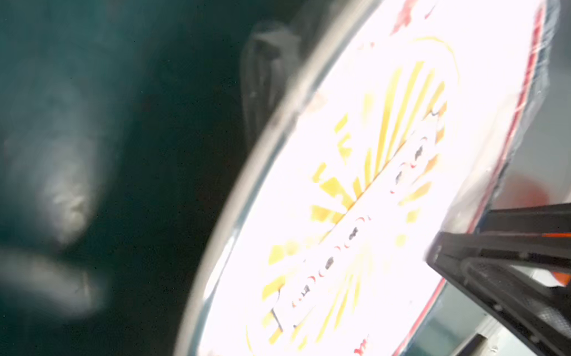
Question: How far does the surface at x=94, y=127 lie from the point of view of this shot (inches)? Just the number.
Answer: 2.2

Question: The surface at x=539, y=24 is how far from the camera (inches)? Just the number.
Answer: 6.6

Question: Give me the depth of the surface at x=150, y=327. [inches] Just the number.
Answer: 3.4

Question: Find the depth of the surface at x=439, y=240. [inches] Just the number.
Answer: 7.7

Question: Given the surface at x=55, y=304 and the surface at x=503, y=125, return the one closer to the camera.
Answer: surface at x=55, y=304

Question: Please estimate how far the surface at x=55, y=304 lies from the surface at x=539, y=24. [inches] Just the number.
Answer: 7.3

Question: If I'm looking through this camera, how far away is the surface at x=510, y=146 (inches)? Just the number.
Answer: 8.3

